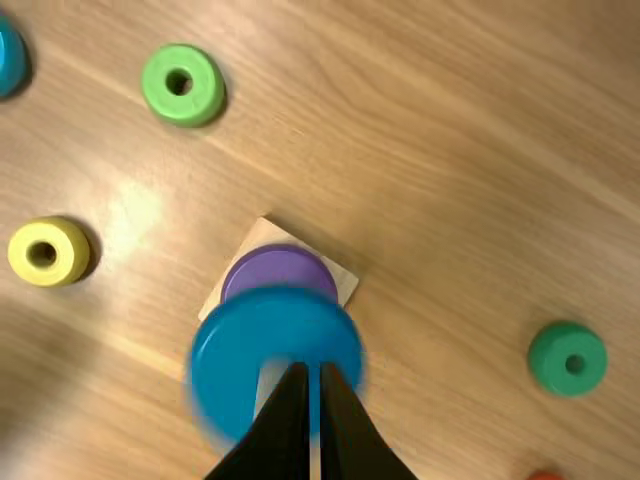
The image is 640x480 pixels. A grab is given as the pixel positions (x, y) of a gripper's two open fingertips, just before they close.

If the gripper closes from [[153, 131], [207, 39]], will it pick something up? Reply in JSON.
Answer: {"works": true}

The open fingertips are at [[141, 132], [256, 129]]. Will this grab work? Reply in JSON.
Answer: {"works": false, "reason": "slips"}

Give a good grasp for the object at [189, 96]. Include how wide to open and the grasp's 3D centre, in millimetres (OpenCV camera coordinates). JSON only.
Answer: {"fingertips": [[146, 126], [227, 54]], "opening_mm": 75, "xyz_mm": [-87, -104, 266]}

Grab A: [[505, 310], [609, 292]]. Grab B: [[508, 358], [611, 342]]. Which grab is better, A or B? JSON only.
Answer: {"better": "B", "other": "misses"}

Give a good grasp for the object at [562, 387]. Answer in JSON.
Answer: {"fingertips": [[535, 396], [586, 313]]}

